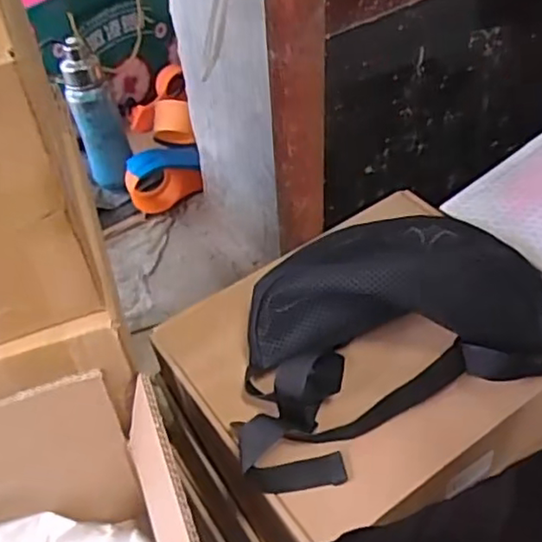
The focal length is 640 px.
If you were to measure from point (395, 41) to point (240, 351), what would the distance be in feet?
1.13

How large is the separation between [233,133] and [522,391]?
480mm

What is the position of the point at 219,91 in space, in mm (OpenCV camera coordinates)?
(-64, -222, 789)

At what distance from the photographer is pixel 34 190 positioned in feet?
1.25

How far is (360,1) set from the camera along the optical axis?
1.910 feet

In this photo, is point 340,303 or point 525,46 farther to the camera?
point 525,46

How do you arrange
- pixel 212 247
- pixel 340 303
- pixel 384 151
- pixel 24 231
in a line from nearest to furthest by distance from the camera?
1. pixel 24 231
2. pixel 340 303
3. pixel 384 151
4. pixel 212 247

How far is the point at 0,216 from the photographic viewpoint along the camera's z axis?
1.261 feet

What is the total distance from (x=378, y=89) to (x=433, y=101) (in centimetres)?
9.8

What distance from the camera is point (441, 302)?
1.675 feet

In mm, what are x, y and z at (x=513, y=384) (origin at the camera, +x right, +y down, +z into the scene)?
(196, 92, 512)

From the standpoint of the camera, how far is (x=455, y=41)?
69.7cm

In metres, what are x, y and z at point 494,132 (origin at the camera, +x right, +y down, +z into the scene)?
(0.299, -0.185, 0.849)

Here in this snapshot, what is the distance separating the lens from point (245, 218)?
0.92 m

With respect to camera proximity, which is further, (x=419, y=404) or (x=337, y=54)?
(x=337, y=54)

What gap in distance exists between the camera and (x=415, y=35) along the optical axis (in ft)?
2.13

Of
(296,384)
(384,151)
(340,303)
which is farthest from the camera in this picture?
(384,151)

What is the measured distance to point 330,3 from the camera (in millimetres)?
569

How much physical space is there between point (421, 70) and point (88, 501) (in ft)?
1.86

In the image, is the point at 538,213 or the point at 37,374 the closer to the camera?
the point at 37,374

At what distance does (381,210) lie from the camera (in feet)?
2.23

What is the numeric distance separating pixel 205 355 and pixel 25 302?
184 mm

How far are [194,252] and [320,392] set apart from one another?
53.0 cm
